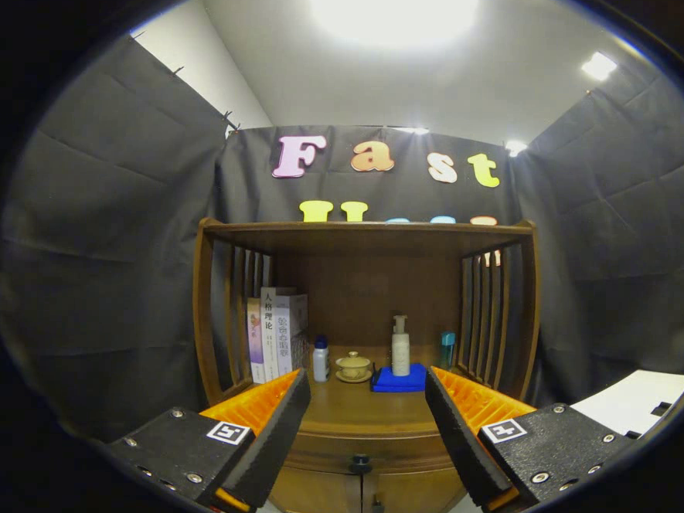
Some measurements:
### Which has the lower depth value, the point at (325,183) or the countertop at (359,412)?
Of the point at (325,183) and the countertop at (359,412), the lower depth value goes to the countertop at (359,412).

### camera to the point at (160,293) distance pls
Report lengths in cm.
The estimated depth of the point at (160,293) from the camera is 78.0 centimetres.

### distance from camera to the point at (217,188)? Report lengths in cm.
The distance from the camera to the point at (217,188) is 113.2 centimetres.

